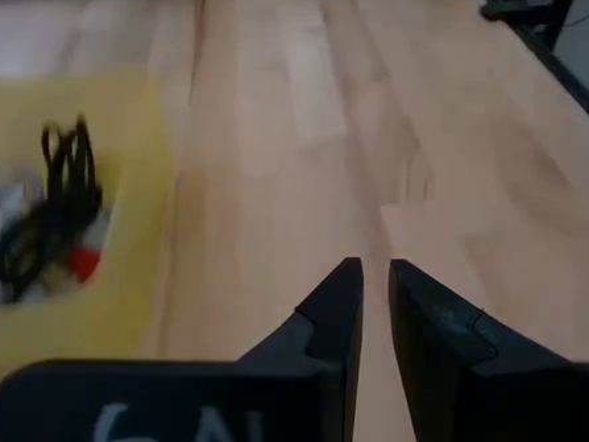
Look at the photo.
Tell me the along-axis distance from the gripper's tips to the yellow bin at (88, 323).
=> Approximately 6.5 centimetres
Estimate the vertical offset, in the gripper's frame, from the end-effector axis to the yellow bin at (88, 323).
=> Down by 5.8 centimetres
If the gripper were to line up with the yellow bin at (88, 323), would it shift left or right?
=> Left
